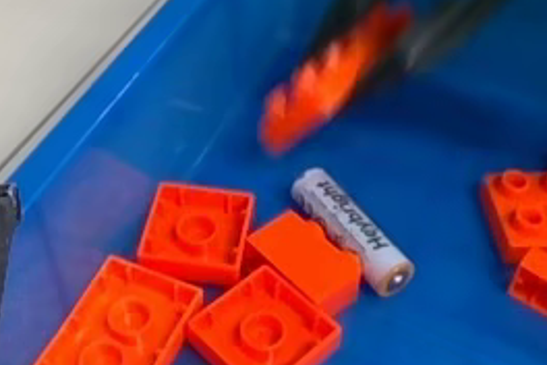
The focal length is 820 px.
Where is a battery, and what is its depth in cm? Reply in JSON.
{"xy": [386, 270], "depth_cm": 24.1}
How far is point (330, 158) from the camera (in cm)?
28.8
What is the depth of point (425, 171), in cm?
28.4
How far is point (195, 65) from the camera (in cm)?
26.7
